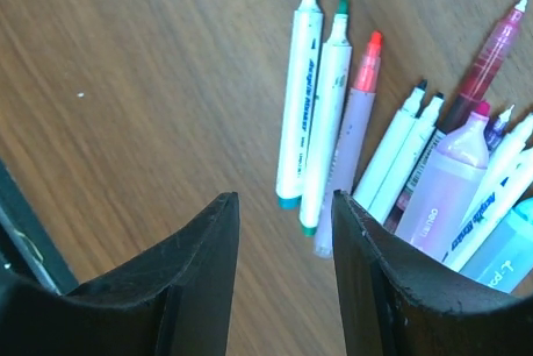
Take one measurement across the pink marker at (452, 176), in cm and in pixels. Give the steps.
Real size ≈ 2.3 cm
Opposite edges: (426, 164), (477, 188)
Size in the image = √((477 - 426)² + (188 - 164)²) = 56 px
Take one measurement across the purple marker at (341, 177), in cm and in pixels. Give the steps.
Real size ≈ 10.8 cm
Opposite edges: (321, 257), (378, 31)
Size in the image = √((378 - 321)² + (257 - 31)²) = 233 px
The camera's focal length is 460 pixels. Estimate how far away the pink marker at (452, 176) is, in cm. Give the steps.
Distance from the camera = focal length · real size / size in the image = 460 · 2.3 / 56 = 18.9 cm
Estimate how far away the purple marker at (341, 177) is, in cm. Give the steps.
Distance from the camera = focal length · real size / size in the image = 460 · 10.8 / 233 = 21.3 cm
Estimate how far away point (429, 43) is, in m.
0.196
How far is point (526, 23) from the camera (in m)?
0.186
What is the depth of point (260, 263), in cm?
24.5
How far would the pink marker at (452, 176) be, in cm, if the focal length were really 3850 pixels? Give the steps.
Distance from the camera = focal length · real size / size in the image = 3850 · 2.3 / 56 = 158.1 cm
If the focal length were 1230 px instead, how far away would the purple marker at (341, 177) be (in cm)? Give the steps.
Distance from the camera = focal length · real size / size in the image = 1230 · 10.8 / 233 = 57.0 cm
